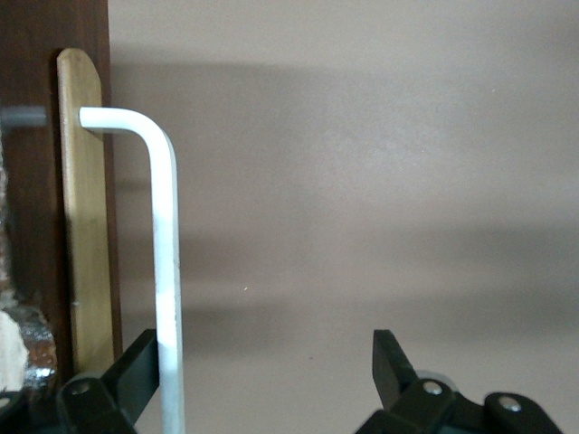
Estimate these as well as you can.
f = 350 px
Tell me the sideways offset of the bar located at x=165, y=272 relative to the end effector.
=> left 36 millimeters
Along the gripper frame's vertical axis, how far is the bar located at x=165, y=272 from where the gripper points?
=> up 46 millimeters
